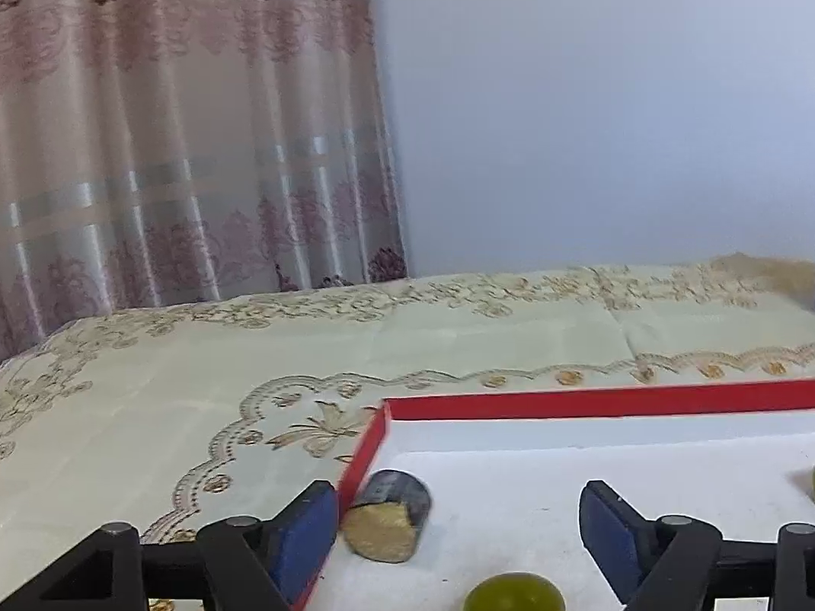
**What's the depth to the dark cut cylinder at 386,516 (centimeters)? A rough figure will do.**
23 centimeters.

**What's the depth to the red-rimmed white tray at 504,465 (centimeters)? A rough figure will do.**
30 centimeters.

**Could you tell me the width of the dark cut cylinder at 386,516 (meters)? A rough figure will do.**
0.03 meters.

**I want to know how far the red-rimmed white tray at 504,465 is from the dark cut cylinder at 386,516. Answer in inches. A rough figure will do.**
4 inches.

